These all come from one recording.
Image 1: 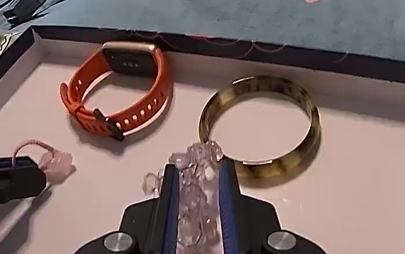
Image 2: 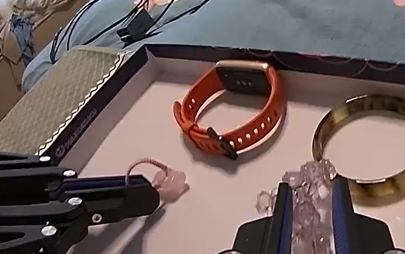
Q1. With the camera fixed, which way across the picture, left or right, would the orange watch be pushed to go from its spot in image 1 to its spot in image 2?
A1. right

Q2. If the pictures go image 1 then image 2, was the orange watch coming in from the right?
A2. no

